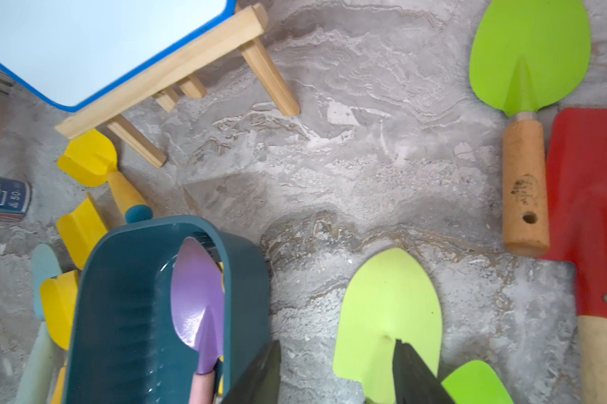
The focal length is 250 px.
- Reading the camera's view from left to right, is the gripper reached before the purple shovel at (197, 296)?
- no
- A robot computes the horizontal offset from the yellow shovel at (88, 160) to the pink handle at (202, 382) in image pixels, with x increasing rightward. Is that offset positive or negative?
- positive
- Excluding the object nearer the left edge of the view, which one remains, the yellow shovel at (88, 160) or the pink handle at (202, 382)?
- the pink handle
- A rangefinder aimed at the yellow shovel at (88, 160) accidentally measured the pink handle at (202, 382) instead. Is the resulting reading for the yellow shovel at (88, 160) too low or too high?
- too low
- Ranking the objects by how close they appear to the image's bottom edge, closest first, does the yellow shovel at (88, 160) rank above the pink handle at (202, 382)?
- no
